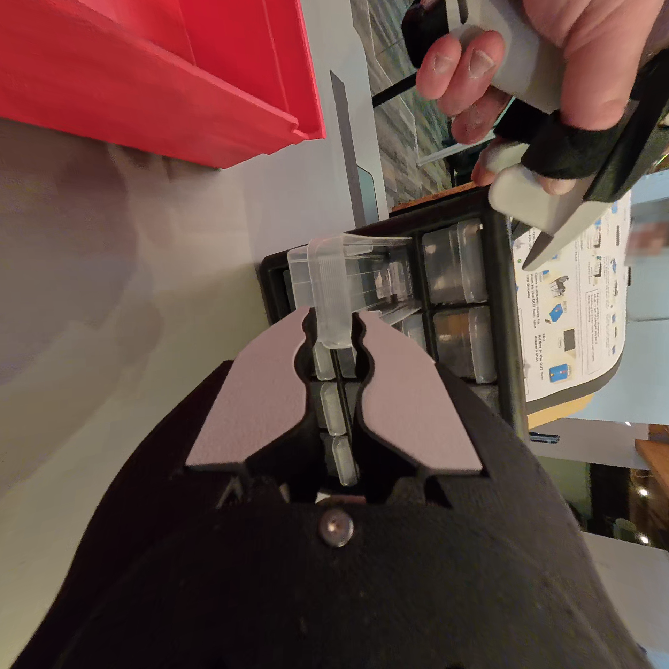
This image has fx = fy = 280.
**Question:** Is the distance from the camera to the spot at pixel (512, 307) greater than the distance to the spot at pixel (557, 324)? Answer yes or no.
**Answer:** No.

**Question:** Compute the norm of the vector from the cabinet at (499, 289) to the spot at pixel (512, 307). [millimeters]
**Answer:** They're about 15 millimeters apart.

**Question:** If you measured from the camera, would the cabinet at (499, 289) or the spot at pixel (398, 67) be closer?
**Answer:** Going with the cabinet at (499, 289).

